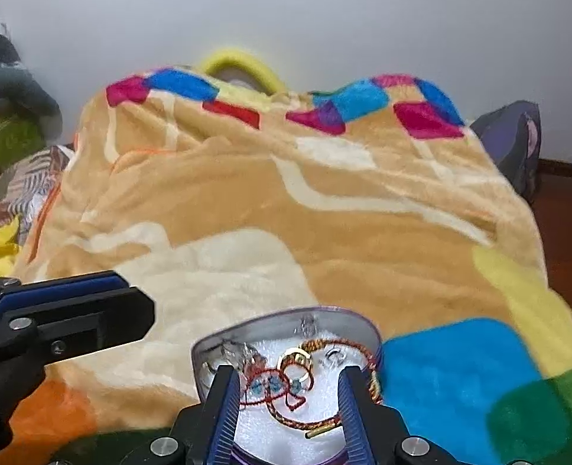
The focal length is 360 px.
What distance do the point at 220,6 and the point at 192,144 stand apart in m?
0.99

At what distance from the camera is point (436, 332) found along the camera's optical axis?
205mm

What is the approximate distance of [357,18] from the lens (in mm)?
1183

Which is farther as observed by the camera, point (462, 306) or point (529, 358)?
point (462, 306)

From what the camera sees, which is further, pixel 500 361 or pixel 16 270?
pixel 16 270

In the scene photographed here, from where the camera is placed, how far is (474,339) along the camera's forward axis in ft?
0.64

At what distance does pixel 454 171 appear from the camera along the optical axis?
51.3 cm

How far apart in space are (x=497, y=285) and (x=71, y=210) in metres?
0.57

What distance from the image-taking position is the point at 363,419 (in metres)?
0.08

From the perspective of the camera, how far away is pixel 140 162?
0.53 m

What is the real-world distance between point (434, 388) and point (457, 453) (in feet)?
0.13

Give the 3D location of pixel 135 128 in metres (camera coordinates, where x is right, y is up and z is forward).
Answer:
(-0.256, 0.187, 0.575)

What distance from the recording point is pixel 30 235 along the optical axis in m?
0.54

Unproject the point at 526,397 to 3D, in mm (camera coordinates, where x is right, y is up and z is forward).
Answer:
(139, -88, 160)

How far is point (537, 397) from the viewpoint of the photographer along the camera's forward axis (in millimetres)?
158

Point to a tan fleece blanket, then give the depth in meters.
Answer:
(295, 228), 0.296 meters

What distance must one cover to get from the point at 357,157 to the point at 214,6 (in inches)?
41.76

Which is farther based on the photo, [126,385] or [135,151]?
[135,151]
